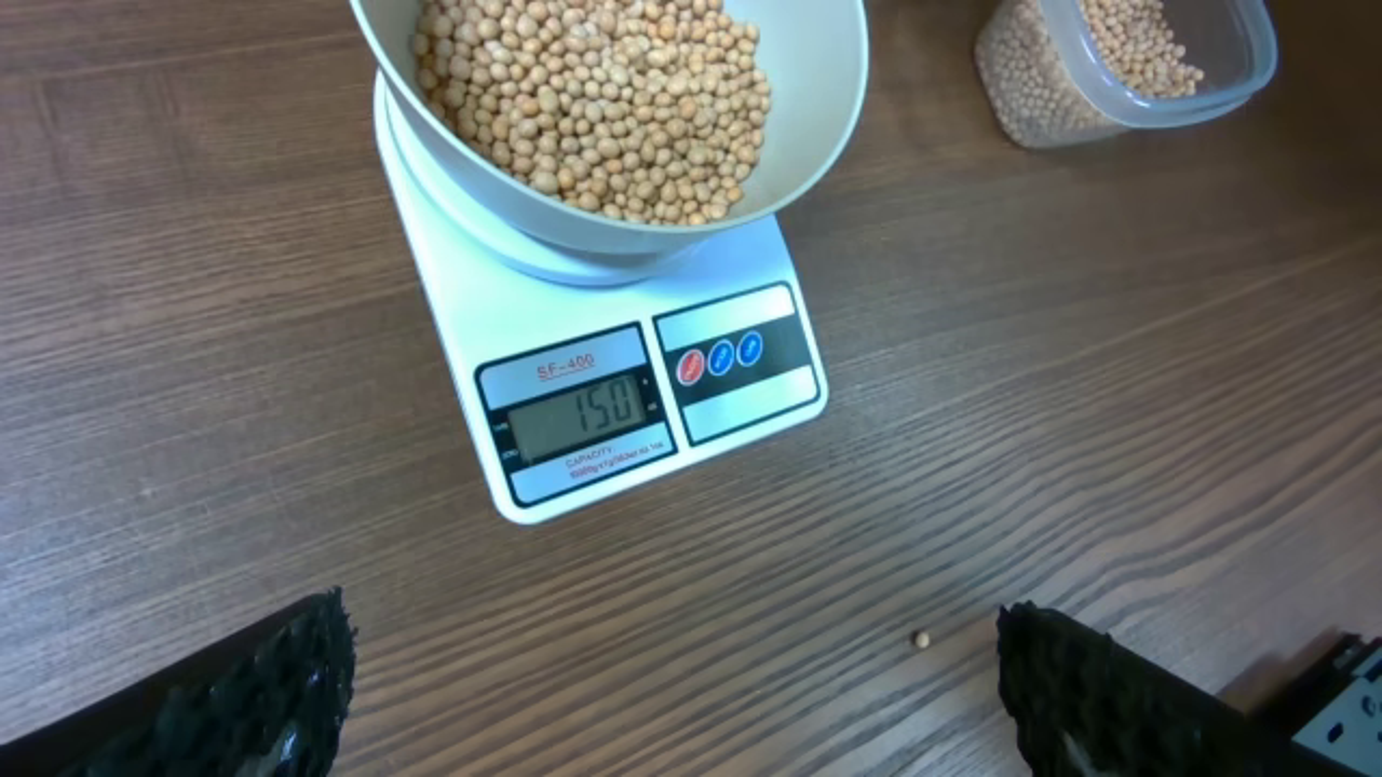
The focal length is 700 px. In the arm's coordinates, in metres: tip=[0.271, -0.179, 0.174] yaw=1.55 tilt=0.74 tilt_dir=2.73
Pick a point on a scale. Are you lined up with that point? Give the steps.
Scale: pixel (635, 363)
Spot straight below the gripper: (526, 577)
Error right in the image ≈ 0.035 m
Error up in the image ≈ 0.083 m
Image right, in the arm's axes = (cos(yaw), sin(yaw)) = (cos(1.55), sin(1.55)) = (0.021, 1.000)
Image up, in the arm's axes = (-sin(yaw), cos(yaw)) = (-1.000, 0.021)
Move = error right * image right + error up * image up = 0.035 * (0.021, 1.000) + 0.083 * (-1.000, 0.021) = (-0.082, 0.037) m
Goal = tip + move = (0.271, -0.179) + (-0.082, 0.037) = (0.189, -0.142) m
Length of the move = sqrt((-0.082)^2 + 0.037^2) = 0.090 m
Lined up (within 0.02 m)? 0.090 >= 0.02, so no
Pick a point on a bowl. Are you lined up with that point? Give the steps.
Bowl: pixel (813, 44)
Spot straight below the gripper: (526, 577)
Error right in the image ≈ 0.083 m
Error up in the image ≈ 0.196 m
Image right, in the arm's axes = (cos(yaw), sin(yaw)) = (cos(1.55), sin(1.55)) = (0.021, 1.000)
Image up, in the arm's axes = (-sin(yaw), cos(yaw)) = (-1.000, 0.021)
Move = error right * image right + error up * image up = 0.083 * (0.021, 1.000) + 0.196 * (-1.000, 0.021) = (-0.194, 0.087) m
Goal = tip + move = (0.271, -0.179) + (-0.194, 0.087) = (0.077, -0.092) m
Length of the move = sqrt((-0.194)^2 + 0.087^2) = 0.213 m
Lined up (within 0.02 m)? 0.213 >= 0.02, so no
